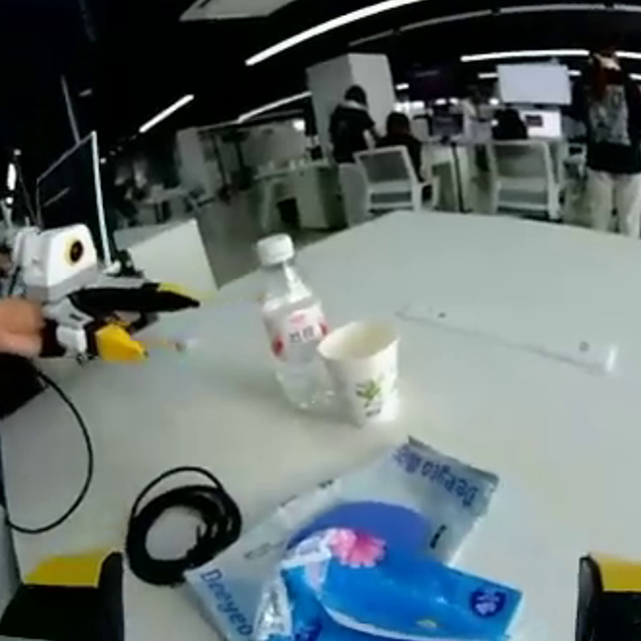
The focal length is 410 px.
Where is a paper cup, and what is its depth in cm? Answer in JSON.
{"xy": [351, 376], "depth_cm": 35.2}
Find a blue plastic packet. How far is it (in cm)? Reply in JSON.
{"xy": [378, 628], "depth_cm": 18.7}
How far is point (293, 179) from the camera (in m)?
4.28
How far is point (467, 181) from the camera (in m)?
3.29
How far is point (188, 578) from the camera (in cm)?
23.9
